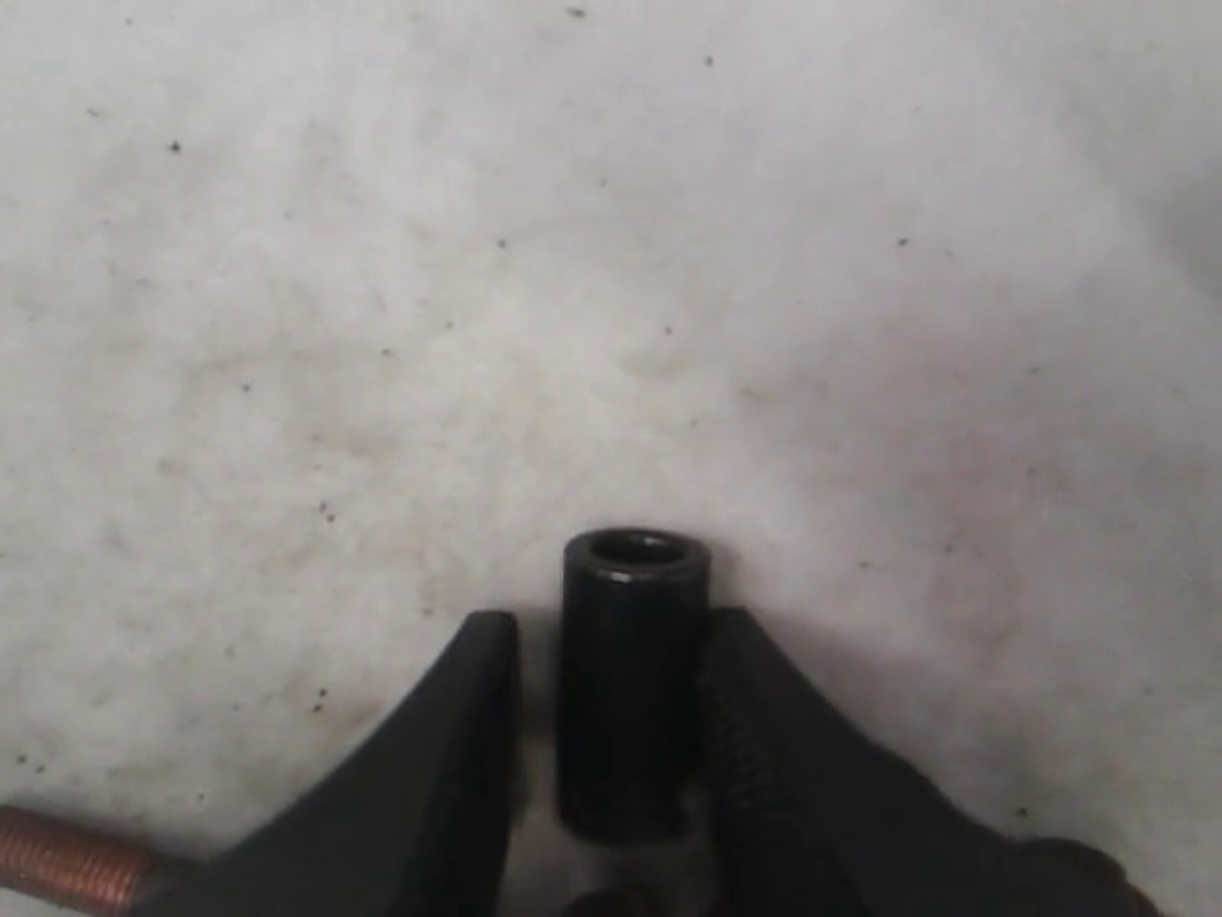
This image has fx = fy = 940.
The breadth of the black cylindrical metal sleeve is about 1.6 cm.
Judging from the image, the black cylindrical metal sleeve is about 3.6 cm long.
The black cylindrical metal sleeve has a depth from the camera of 10.7 cm.
